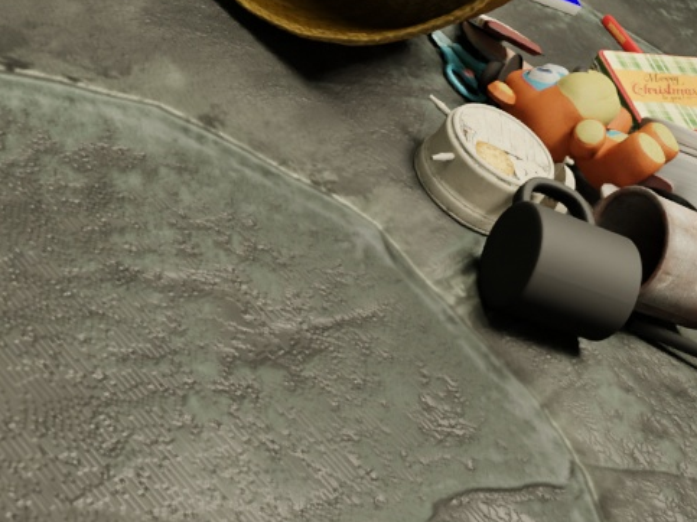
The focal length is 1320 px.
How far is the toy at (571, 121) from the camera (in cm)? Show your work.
Endpoints: (512, 69), (645, 181)
Actual size ≈ 14.5 cm
Size in pixels = √((645 - 512)² + (181 - 69)²) = 174 px
Depth = focal length × actual size / size in pixels = 1320 × 14.5 / 174 = 110.0 cm
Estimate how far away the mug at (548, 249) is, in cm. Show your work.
Endpoints: (486, 237), (640, 288)
Actual size ≈ 11.6 cm
Size in pixels = √((640 - 486)² + (288 - 237)²) = 162 px
Depth = focal length × actual size / size in pixels = 1320 × 11.6 / 162 = 94.5 cm
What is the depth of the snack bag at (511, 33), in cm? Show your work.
Endpoints: (472, 18), (543, 53)
Actual size ≈ 7.1 cm
Size in pixels = √((543 - 472)² + (53 - 18)²) = 79 px
Depth = focal length × actual size / size in pixels = 1320 × 7.1 / 79 = 118.6 cm
